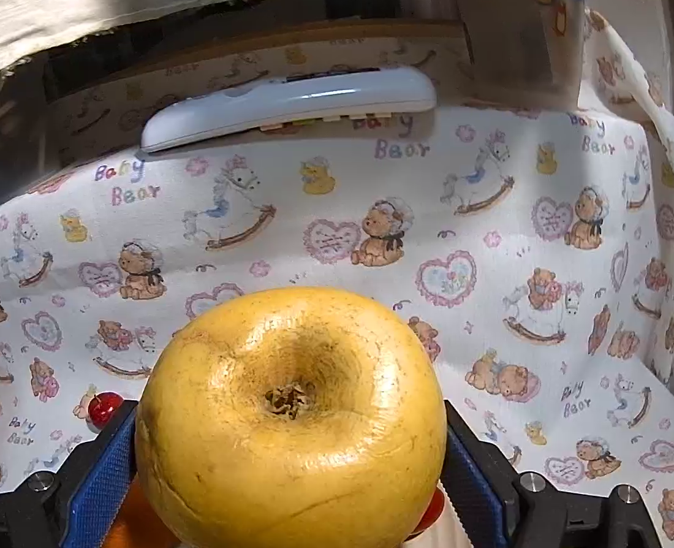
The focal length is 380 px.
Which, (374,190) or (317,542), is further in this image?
(374,190)

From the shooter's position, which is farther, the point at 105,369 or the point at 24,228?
the point at 105,369

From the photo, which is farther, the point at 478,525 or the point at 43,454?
the point at 43,454

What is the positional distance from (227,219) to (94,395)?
15.8 cm

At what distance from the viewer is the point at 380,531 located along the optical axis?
6.8 centimetres

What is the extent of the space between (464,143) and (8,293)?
0.944 feet

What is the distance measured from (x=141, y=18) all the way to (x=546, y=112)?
22.4 centimetres

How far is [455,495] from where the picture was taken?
8.5 cm

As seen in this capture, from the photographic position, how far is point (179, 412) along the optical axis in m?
0.074

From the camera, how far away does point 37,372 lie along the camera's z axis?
8.09 inches

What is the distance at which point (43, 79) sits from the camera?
17.6 centimetres

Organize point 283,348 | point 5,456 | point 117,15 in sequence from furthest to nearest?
1. point 5,456
2. point 117,15
3. point 283,348

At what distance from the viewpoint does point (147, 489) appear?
0.074 metres

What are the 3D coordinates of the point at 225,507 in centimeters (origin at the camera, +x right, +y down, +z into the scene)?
(-2.1, 4.7, 6.2)

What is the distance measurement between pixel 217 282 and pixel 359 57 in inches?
7.91

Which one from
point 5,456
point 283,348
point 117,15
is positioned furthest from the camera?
point 5,456

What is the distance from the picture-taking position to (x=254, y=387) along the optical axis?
0.269 feet

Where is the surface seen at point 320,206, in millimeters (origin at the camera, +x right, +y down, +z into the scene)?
(-8, -33, 182)

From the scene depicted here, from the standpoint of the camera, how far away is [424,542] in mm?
123

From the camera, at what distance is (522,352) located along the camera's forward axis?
0.206 metres

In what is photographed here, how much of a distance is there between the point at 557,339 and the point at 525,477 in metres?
0.156

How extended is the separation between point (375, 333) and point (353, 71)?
4.78 inches

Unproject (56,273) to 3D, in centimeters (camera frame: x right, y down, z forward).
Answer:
(-16.3, -0.3, 17.6)
